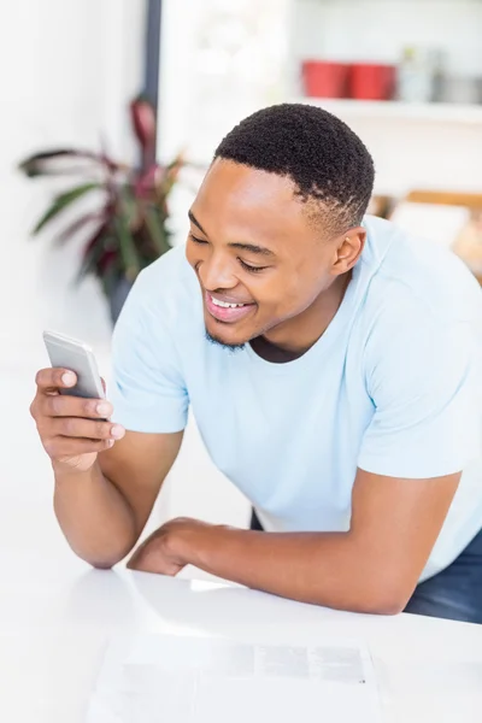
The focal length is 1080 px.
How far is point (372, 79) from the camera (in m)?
3.184
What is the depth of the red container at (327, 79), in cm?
319.9
